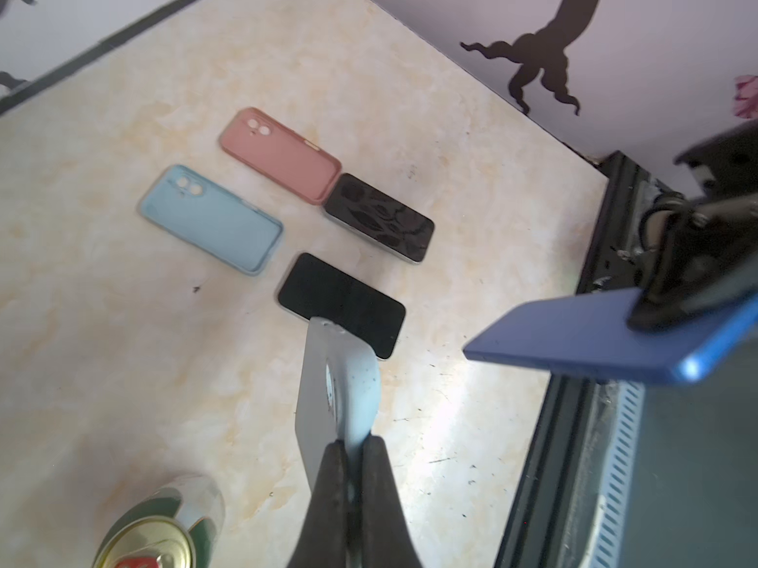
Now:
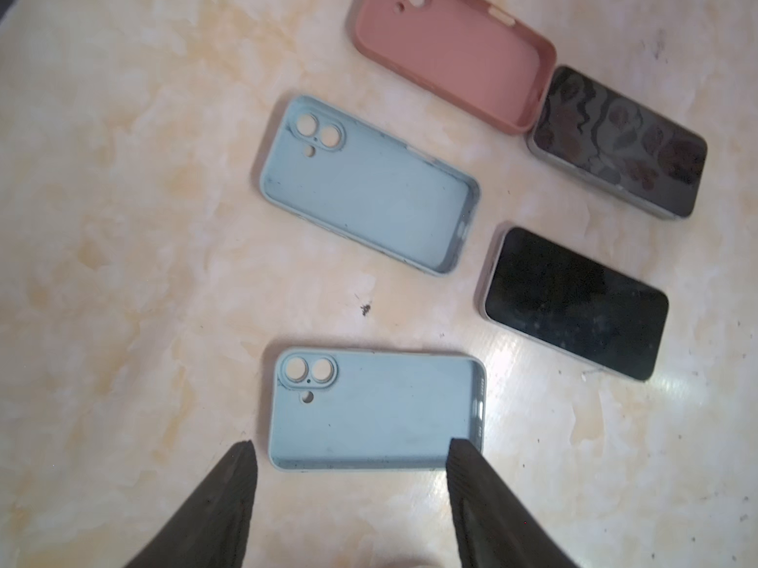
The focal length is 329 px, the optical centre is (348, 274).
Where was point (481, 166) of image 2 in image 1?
[290, 218]
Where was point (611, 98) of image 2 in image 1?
[376, 193]
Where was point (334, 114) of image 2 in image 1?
[200, 178]
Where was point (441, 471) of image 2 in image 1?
[229, 406]
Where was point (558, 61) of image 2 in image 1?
[343, 170]
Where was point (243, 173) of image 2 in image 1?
[134, 201]
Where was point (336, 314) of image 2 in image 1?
[175, 289]
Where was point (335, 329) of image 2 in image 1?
[171, 298]
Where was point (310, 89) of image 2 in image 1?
[189, 165]
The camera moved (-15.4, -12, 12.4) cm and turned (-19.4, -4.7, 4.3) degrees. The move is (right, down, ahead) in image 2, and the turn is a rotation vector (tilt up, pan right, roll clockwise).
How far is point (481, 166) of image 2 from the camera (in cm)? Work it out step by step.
Match in image 1: (290, 218)
Lens distortion: small
Corrected for the turn = (290, 218) rotated by (19.4, 4.7, -4.3) degrees = (303, 97)
Disparity in x = 303 − 481 = -178 px
Pixels from centre = 303 − 348 = -45 px
Depth = (focal length × move right − pixels from centre × move ahead) / disparity = (329 × (-15.4) − (-45) × 12.4) / (-178) = (-5066.6 − (-558)) / (-178) = -4508.6 / (-178) = 25.3 cm
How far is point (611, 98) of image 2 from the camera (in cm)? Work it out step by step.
Match in image 1: (376, 193)
Lens distortion: small, but non-square pixels can throw off triangulation
Estimated depth ≈ 26.7 cm
